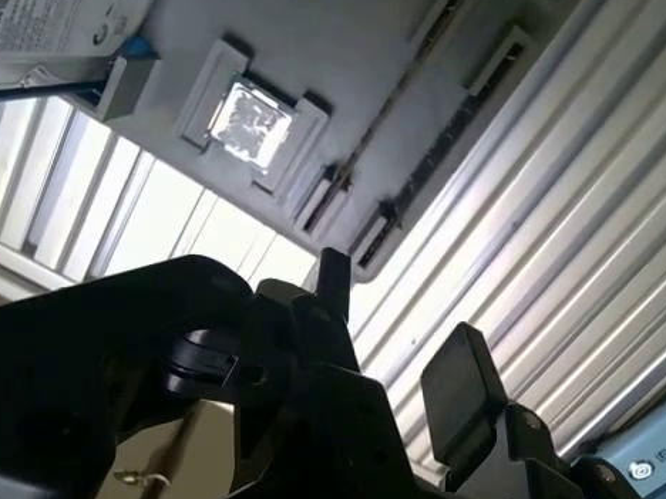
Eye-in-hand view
Determine whether the square silver processor chip is narrower than 2.1 cm. Answer: no
